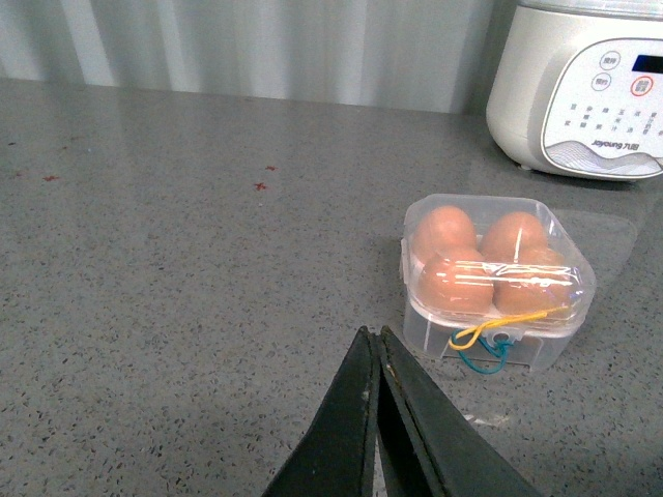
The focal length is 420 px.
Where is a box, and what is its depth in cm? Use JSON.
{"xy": [502, 261], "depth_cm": 22.1}
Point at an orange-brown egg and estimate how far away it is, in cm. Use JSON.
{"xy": [532, 285], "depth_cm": 21.2}
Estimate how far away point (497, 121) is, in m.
0.500
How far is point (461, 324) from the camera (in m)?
0.223
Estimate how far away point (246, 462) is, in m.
0.185
